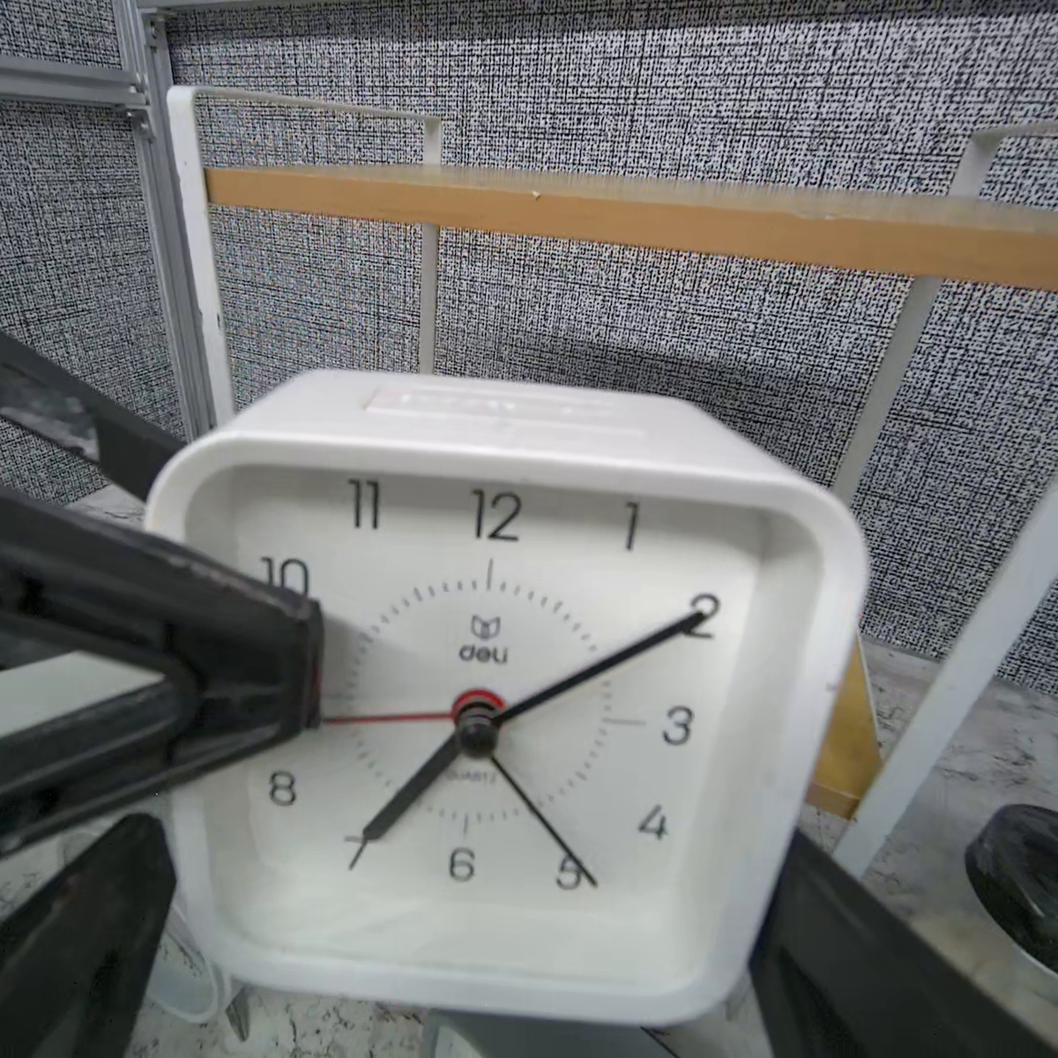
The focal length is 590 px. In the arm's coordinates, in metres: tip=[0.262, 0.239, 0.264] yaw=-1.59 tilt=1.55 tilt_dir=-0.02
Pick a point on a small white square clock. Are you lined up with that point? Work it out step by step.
Small white square clock: at (495, 696)
Going straight down, the gripper lands at: (451, 850)
Offset right in the picture ≈ 0.005 m
Offset up in the picture ≈ 0.002 m
Picture right, in the arm's axes = (cos(yaw), sin(yaw)) = (cos(-1.59), sin(-1.59)) = (-0.019, -1.000)
Picture up, in the arm's axes = (-sin(yaw), cos(yaw)) = (1.000, -0.019)
Move = offset right · picture right + offset up · picture up = 0.005 · (-0.019, -1.000) + 0.002 · (1.000, -0.019) = (0.002, -0.005) m
Target = tip + move = (0.262, 0.239) + (0.002, -0.005) = (0.264, 0.234) m
Distance to move = √(0.002² + (-0.005)²) = 0.005 m
Lined up (within 0.02 m)? 0.005 < 0.02, so yes
